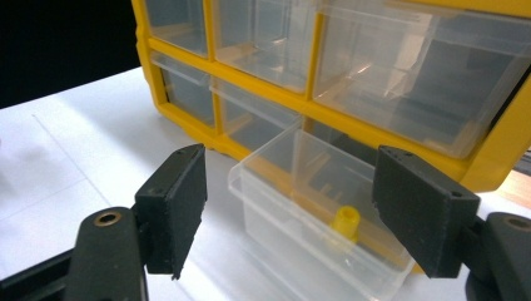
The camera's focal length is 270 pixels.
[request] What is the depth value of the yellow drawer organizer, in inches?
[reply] 6.2 inches
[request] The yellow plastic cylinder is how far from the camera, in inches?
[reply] 8.1 inches
